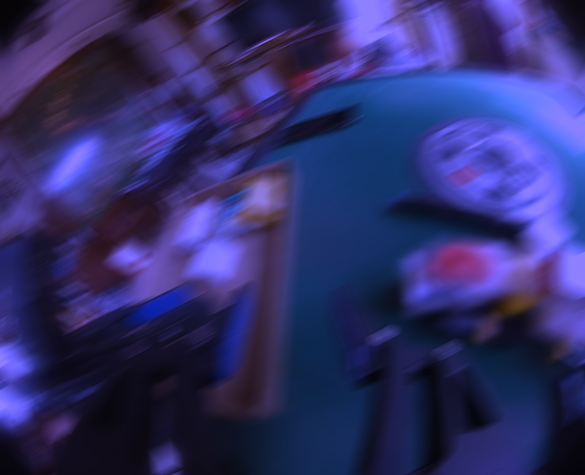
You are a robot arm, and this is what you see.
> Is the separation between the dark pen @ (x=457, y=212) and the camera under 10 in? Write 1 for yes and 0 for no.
1
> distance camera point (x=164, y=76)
91.3 in
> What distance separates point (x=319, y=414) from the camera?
5.3 in
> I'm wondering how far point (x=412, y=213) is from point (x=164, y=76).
149.0 in
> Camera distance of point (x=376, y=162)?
10.7 in
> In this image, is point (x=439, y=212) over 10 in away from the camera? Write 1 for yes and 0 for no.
0
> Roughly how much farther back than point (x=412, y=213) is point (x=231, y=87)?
81.4 in
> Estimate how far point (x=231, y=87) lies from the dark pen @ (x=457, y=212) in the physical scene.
115.9 in
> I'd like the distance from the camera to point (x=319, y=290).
8.1 in
